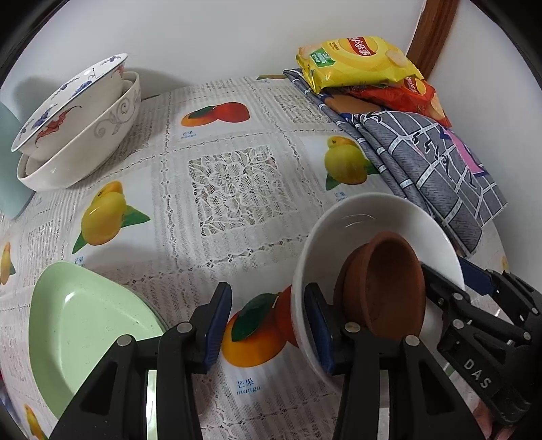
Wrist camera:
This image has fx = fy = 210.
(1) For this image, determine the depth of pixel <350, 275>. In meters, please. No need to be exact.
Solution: 0.10
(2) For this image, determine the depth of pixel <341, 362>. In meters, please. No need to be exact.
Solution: 0.06
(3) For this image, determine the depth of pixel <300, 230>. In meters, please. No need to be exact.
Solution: 0.16
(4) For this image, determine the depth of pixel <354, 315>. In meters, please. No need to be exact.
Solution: 0.09
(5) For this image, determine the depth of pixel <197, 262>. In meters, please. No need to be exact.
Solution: 0.14
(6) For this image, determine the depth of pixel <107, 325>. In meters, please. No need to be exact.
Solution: 0.10
